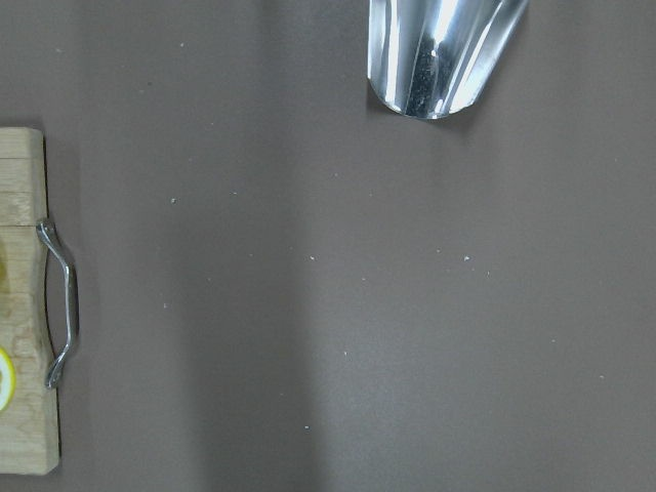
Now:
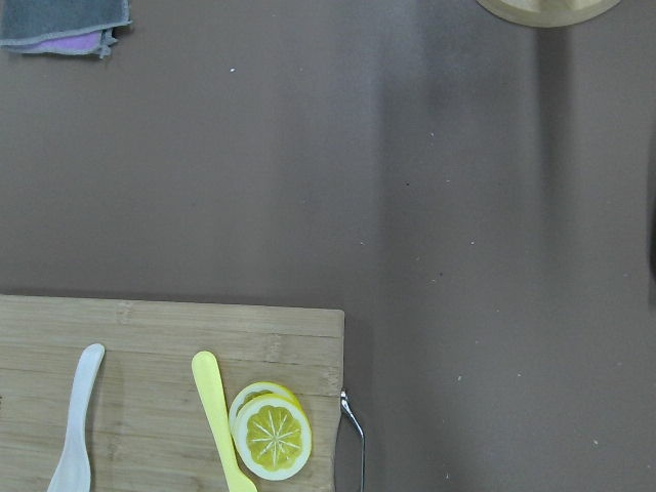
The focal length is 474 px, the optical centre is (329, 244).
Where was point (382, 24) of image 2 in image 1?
out of view
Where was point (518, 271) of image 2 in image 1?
[232, 75]
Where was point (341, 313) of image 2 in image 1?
[33, 131]
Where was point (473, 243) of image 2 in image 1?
[182, 44]
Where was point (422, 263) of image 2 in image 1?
[128, 71]
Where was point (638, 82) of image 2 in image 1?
out of view
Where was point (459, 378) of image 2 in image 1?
[174, 200]
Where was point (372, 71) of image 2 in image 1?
out of view
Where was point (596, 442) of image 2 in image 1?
[313, 257]
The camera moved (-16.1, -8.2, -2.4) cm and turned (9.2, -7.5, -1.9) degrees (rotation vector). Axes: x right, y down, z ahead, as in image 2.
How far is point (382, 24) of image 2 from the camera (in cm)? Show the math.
Same point in image 1: out of view, so can't triangulate
Depth by eye ≈ 39.3 cm
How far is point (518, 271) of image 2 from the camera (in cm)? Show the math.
Same point in image 1: (232, 75)
Lens distortion: small
Without the rotation = (232, 75) rotated by (-9.2, 7.5, 1.9) degrees = (302, 157)
Parallax in x = 302 − 518 = -216 px
Pixels from centre = 302 − 329 = -27 px
Depth = (focal length × move right − pixels from centre × move ahead) ÷ parallax = (474 × (-16.1) − (-27) × (-2.4)) ÷ (-216) = (-7631.4 − 64.8) ÷ (-216) = -7696.2 ÷ (-216) = 35.6 cm
